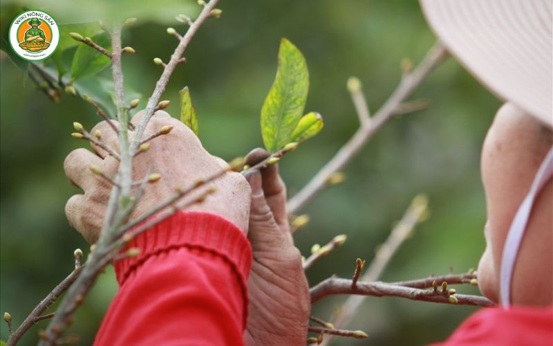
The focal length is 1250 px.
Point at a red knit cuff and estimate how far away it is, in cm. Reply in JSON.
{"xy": [191, 237], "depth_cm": 74.5}
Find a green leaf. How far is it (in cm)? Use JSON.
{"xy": [285, 97], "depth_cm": 85.5}
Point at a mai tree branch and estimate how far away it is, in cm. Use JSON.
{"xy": [368, 128], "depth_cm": 109.7}
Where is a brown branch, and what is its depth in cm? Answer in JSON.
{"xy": [389, 291], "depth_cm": 83.9}
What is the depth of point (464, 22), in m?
0.73
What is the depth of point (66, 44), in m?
0.89
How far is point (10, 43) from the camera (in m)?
0.84
